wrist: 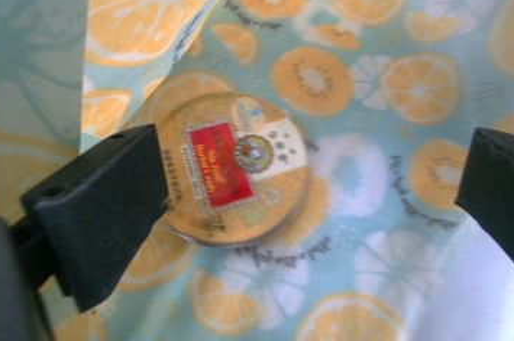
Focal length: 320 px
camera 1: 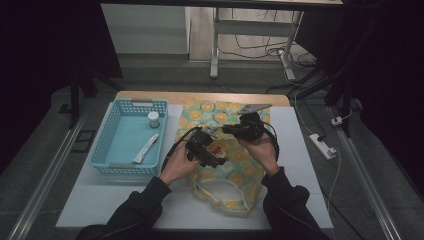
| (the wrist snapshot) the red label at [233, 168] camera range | 13 cm |
